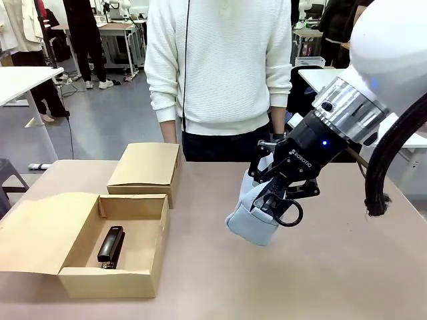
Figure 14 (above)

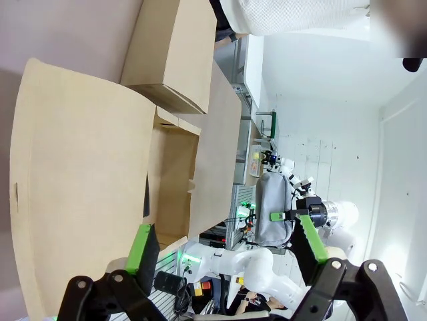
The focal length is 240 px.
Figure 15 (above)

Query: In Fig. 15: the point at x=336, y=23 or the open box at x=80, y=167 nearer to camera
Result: open box at x=80, y=167
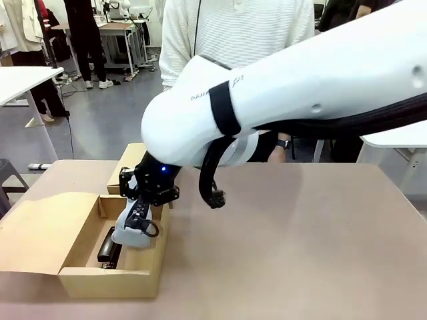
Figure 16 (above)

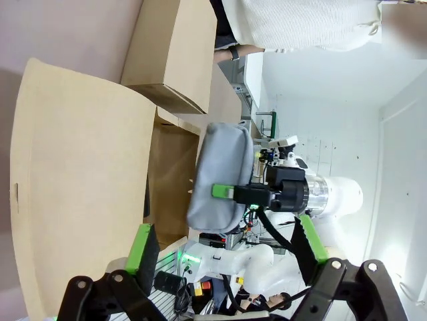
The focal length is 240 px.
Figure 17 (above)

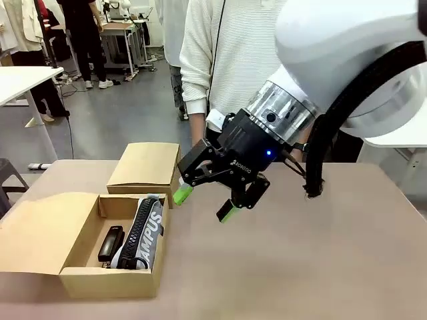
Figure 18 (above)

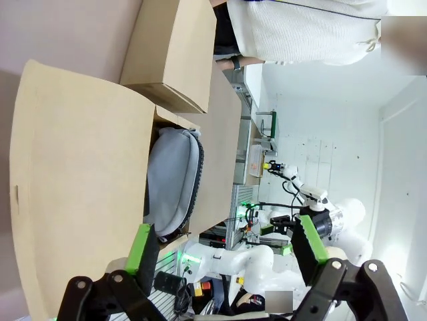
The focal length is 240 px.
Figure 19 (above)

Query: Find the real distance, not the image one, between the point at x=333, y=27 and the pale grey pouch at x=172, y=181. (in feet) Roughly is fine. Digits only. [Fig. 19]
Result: 2
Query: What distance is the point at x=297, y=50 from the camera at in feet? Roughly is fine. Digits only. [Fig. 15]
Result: 7
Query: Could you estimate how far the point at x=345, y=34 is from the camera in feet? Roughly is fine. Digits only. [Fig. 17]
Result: 2
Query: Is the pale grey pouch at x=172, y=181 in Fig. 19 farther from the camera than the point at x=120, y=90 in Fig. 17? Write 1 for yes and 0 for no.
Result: 1
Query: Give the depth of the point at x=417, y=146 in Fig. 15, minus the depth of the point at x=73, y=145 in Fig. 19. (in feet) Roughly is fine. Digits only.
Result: 6
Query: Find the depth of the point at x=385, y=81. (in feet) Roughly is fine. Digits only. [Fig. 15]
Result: 8
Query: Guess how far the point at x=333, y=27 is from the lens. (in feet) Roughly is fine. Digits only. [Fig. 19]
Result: 2
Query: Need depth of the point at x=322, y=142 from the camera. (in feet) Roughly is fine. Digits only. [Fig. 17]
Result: 11
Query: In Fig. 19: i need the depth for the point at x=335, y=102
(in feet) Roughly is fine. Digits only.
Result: 11
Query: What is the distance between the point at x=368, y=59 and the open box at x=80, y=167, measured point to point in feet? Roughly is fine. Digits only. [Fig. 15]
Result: 9
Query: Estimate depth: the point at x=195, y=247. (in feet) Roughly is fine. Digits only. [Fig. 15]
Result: 3
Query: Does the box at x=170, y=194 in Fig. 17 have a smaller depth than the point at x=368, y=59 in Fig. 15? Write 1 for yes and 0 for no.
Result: 1
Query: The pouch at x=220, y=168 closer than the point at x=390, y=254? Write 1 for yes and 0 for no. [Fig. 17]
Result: 1
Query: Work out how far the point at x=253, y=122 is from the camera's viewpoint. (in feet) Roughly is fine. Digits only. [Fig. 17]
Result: 7
